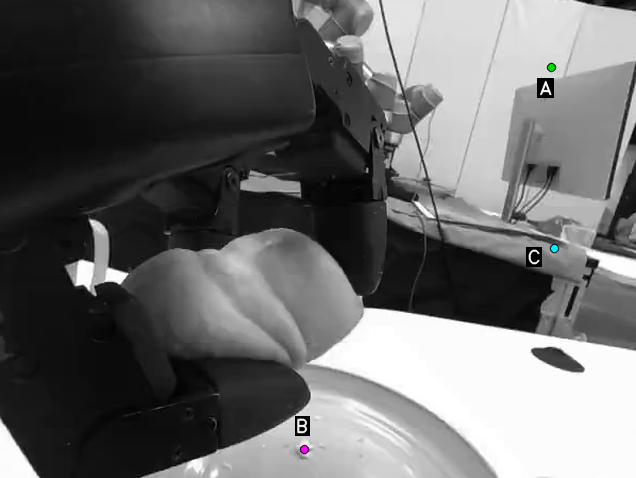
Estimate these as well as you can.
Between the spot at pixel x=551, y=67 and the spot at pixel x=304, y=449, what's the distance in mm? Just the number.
2342

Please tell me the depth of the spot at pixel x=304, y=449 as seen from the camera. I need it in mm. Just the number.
247

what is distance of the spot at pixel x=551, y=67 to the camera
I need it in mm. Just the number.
2036

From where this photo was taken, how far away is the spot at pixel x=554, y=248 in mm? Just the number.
814

